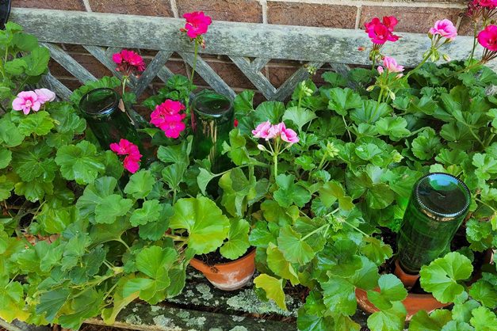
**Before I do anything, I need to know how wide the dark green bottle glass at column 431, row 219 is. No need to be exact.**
8 cm

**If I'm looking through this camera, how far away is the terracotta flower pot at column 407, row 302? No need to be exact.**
96 cm

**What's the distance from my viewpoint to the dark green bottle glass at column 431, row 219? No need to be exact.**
83 cm

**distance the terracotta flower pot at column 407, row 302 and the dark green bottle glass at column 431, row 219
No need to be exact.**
20 cm

